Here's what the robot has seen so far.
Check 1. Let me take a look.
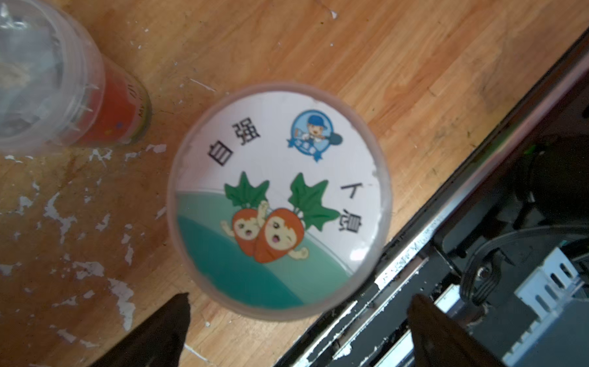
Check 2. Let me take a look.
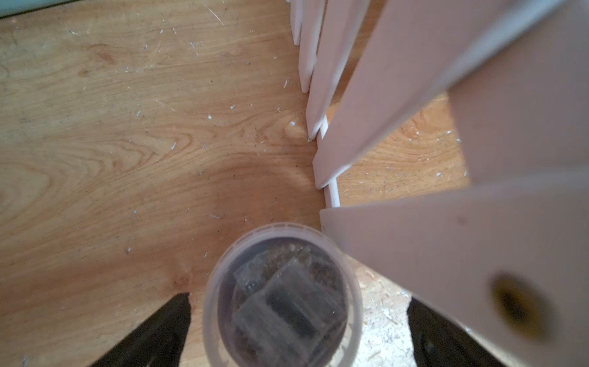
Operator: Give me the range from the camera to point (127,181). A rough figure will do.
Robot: 161mm
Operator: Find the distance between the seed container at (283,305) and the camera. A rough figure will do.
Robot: 98mm
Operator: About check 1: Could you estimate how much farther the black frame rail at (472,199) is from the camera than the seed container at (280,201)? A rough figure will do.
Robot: 91mm
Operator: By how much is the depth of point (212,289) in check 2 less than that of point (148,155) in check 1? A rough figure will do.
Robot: 67mm
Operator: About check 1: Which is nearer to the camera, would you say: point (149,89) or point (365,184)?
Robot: point (365,184)
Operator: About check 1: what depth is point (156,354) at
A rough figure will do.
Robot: 80mm
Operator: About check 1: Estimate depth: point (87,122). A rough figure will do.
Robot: 107mm
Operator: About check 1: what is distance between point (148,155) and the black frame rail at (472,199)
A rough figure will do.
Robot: 249mm
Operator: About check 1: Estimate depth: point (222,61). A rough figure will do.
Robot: 163mm
